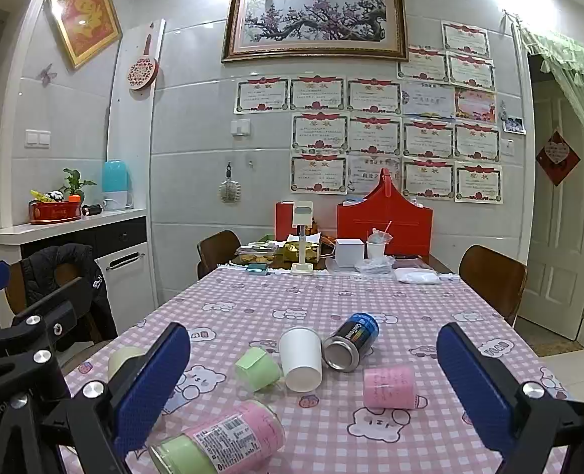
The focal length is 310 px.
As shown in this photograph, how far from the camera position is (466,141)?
1.32 m

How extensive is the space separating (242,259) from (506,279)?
3.073 feet

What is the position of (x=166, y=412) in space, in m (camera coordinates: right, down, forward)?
(-0.174, 0.236, 0.346)

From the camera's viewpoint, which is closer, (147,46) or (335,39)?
(335,39)

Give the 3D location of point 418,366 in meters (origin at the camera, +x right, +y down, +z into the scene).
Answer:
(0.212, 0.221, 0.460)

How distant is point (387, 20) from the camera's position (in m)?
1.27

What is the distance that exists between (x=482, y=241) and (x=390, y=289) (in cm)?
89.2

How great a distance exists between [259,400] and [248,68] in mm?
1551

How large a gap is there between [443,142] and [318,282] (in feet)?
3.25

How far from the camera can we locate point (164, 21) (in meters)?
1.46

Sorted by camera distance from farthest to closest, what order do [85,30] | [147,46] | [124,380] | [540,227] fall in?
1. [540,227]
2. [147,46]
3. [85,30]
4. [124,380]

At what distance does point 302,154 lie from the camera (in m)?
1.48

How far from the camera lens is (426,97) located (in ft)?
4.34

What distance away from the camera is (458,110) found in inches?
51.32

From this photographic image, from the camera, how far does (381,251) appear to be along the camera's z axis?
109.5 centimetres

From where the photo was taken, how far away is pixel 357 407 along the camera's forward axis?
0.37 m

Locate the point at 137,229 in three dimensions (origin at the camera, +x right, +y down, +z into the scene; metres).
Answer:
(-0.867, -0.042, 1.586)

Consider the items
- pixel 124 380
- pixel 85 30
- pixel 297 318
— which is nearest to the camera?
pixel 124 380

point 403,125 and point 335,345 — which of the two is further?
point 403,125

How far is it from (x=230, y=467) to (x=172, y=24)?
2084 millimetres

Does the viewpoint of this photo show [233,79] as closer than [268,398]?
No

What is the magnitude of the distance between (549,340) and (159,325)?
8.151ft

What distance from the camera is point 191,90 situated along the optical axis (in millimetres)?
1520
